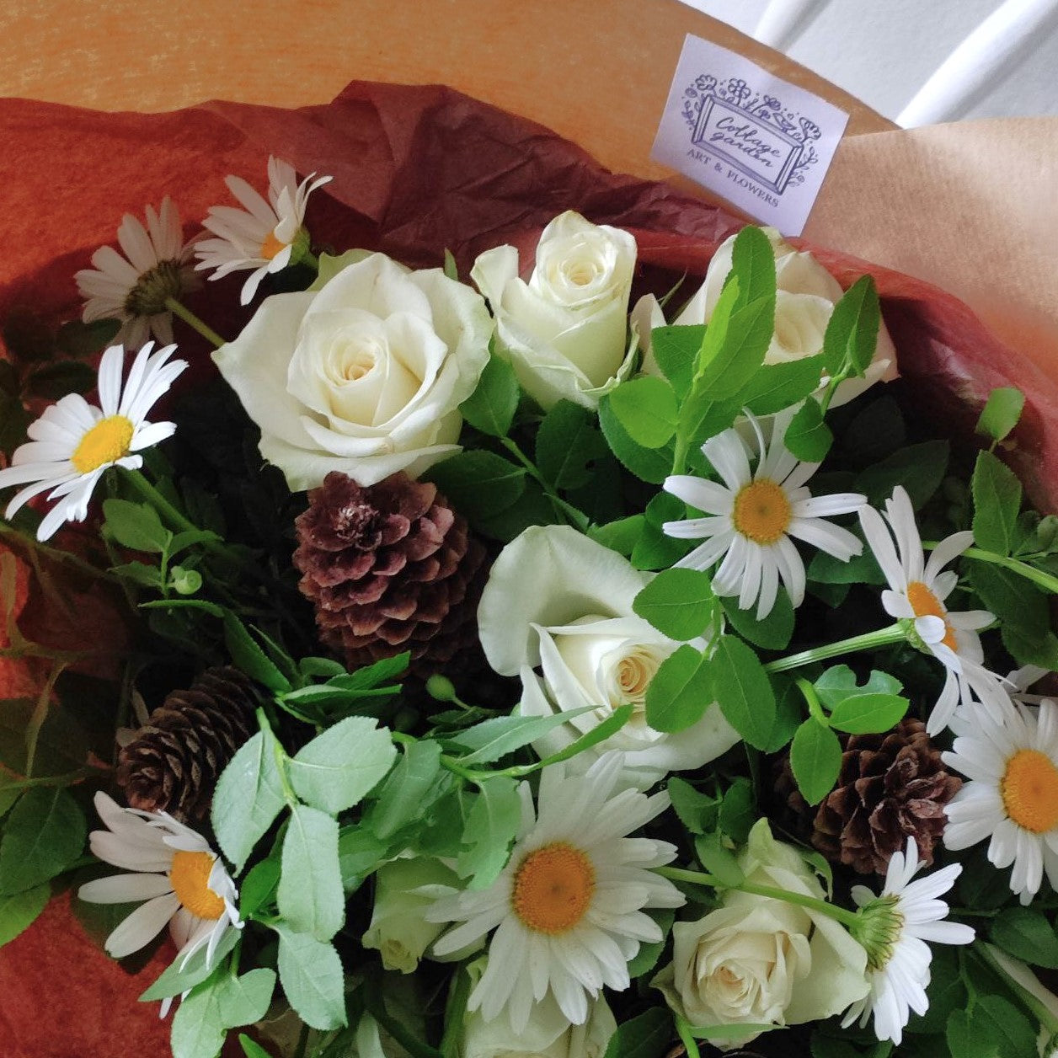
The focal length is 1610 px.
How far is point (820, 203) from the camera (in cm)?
42.6
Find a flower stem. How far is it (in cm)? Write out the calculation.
Pixel: (838, 649)
Opposite edges: (764, 669), (904, 632)
Apparent span = √((904 - 764)² + (669 - 632)²) = 145 px
Physical span ≈ 3.0 cm
Distance = focal length · physical span / apparent span = 1610 · 3.0 / 145 = 33.3 cm
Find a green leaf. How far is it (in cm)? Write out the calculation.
Pixel: (311, 874)
Opposite edges: (305, 805), (317, 939)
Apparent span = √((317 - 305)² + (939 - 805)²) = 135 px
Physical span ≈ 2.6 cm
Distance = focal length · physical span / apparent span = 1610 · 2.6 / 135 = 31.0 cm
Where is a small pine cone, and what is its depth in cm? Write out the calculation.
Pixel: (389, 570)
Opposite edges: (319, 488), (457, 651)
Apparent span = √((457 - 319)² + (651 - 488)²) = 214 px
Physical span ≈ 4.8 cm
Distance = focal length · physical span / apparent span = 1610 · 4.8 / 214 = 36.1 cm
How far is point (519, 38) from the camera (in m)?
0.441
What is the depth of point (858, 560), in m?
0.362
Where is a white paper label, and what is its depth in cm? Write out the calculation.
Pixel: (748, 136)
Opposite edges: (676, 74), (818, 193)
Apparent span = √((818 - 676)² + (193 - 74)²) = 185 px
Physical span ≈ 4.9 cm
Distance = focal length · physical span / apparent span = 1610 · 4.9 / 185 = 42.6 cm
